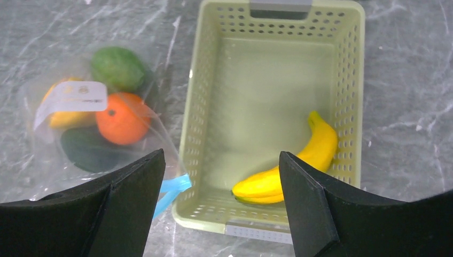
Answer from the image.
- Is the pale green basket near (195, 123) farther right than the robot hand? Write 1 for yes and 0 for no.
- 0
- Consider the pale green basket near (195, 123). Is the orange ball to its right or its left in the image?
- Left
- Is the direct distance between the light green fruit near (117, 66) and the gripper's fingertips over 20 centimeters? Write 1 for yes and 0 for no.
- 1
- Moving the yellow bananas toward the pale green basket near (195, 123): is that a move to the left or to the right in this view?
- Left
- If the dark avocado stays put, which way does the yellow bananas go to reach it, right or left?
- Left
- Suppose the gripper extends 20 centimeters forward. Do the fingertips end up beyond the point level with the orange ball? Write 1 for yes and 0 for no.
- 1
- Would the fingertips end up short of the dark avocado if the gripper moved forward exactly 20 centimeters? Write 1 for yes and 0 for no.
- 0
